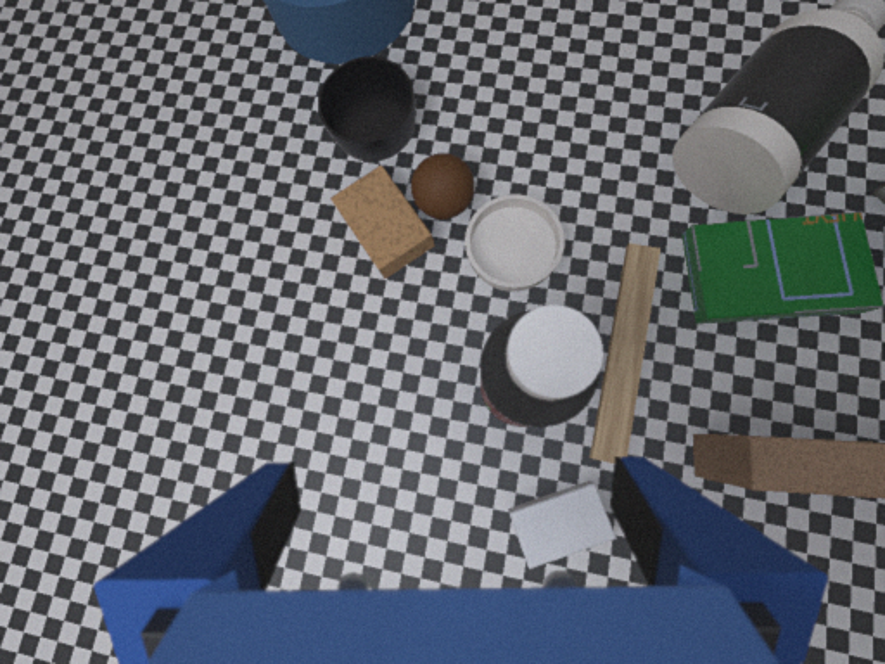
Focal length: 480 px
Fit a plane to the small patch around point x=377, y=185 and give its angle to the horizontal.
Roughly 0°.
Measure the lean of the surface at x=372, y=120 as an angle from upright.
Roughly 90°.
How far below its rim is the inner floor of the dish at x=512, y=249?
Roughly 10 millimetres.
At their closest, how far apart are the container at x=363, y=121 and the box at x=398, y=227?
Roughly 12 millimetres.
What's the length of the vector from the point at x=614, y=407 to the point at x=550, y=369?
Roughly 145 millimetres.
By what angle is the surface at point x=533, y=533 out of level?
Roughly 0°.
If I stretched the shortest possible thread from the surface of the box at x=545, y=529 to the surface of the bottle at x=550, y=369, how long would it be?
Roughly 40 millimetres.
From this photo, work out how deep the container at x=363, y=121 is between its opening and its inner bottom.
Roughly 20 millimetres.
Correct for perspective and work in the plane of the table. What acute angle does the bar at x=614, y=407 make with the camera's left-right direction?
Roughly 77°.
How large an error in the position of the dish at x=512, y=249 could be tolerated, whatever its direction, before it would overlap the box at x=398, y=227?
Roughly 20 millimetres.
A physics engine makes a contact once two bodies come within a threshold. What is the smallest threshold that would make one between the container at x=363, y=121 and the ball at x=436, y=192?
Roughly 26 millimetres.
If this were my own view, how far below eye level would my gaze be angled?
Roughly 78°.
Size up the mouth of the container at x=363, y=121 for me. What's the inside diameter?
Roughly 59 millimetres.
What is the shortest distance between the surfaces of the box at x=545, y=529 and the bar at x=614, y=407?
Roughly 12 millimetres.
